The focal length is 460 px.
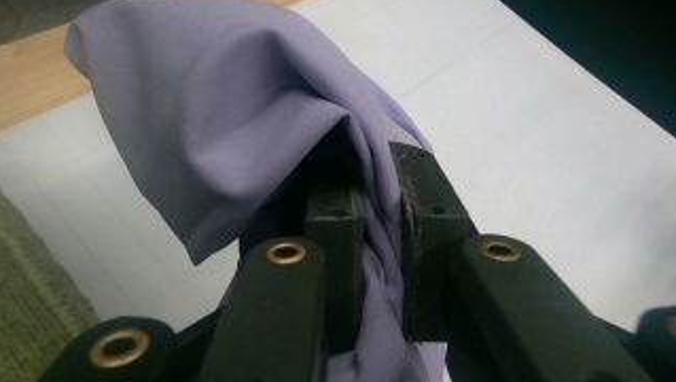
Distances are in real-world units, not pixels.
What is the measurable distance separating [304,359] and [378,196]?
1.93 inches

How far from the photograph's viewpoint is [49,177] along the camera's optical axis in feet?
1.076

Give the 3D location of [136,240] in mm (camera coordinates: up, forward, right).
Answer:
(-35, 317, -139)

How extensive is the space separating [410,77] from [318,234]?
1.323 ft

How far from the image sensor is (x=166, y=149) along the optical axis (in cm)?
10.2

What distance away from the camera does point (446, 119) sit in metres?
0.443

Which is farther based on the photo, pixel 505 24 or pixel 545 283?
pixel 505 24

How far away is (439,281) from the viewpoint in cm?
8.6

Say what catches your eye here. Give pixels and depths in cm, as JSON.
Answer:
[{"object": "cloth", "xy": [244, 130], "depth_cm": 10.2}]

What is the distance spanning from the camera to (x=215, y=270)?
31.8 cm

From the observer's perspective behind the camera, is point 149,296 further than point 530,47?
No

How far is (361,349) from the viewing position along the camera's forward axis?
88mm

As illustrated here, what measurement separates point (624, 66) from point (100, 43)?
0.861 meters

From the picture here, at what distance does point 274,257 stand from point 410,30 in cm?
47.0

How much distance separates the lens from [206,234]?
4.07 inches

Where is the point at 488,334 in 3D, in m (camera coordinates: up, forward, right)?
(-0.021, 0.066, 0.022)

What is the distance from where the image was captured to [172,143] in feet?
0.331

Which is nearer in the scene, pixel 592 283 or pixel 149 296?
pixel 149 296
